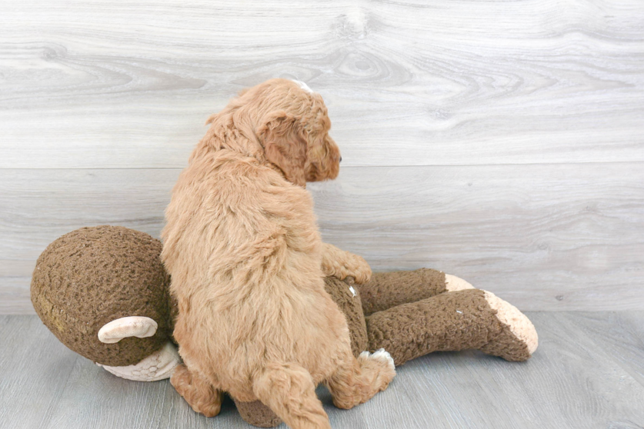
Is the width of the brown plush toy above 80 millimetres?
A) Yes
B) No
A
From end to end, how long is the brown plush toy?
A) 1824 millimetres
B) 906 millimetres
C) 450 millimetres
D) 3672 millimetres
C
